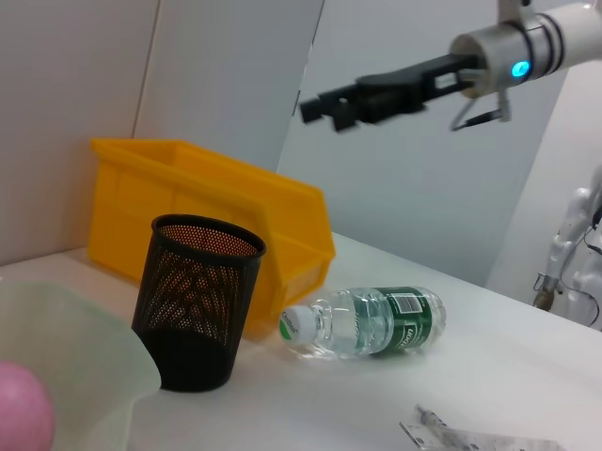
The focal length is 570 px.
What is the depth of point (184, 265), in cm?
37.2
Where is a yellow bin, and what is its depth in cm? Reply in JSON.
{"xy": [136, 202], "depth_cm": 52.2}
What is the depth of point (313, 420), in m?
0.408
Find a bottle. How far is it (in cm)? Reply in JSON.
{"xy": [367, 320], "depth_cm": 49.6}
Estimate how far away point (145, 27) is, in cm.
56.5
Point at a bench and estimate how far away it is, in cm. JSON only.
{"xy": [526, 375], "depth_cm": 58.8}
